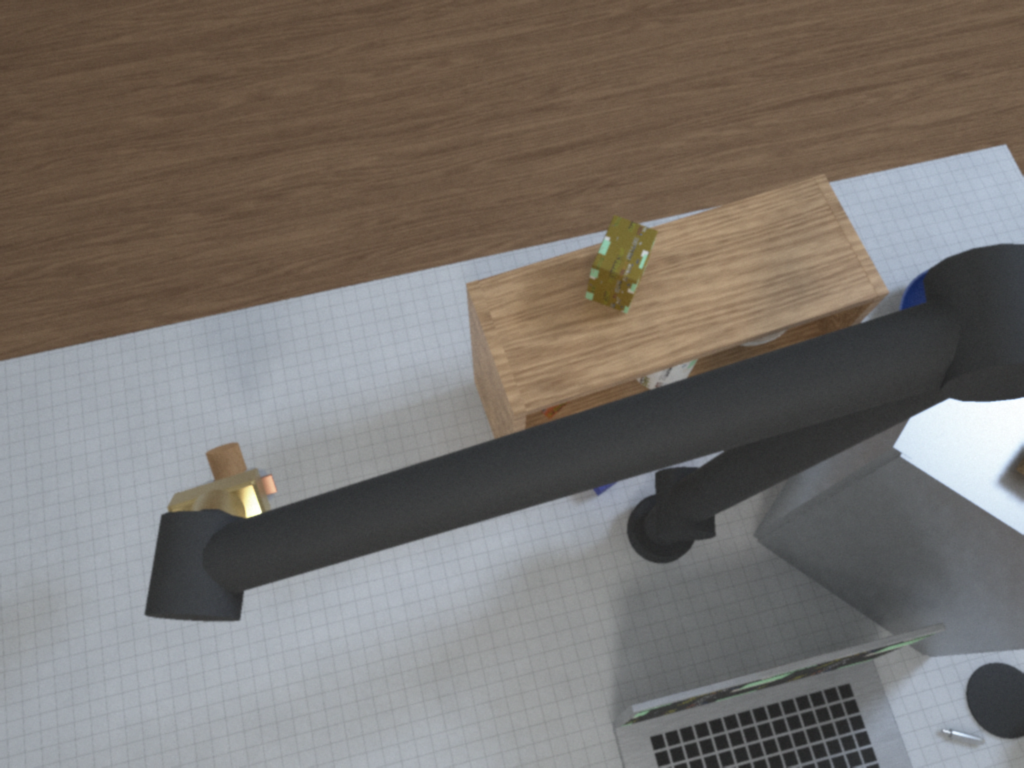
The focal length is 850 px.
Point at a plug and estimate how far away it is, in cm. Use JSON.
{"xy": [963, 736], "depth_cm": 105.3}
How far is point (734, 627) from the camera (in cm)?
110.5
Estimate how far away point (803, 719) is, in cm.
105.6
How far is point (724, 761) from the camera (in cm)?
103.8
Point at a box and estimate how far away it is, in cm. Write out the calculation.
Location: (620, 263)
Edge pixels: (604, 304), (635, 223)
Apparent span = √((635 − 604)² + (304 − 223)²) = 87 px
Physical span ≈ 9.2 cm
Depth = focal length × physical span ÷ apparent span = 850 × 9.2 ÷ 87 = 89.9 cm
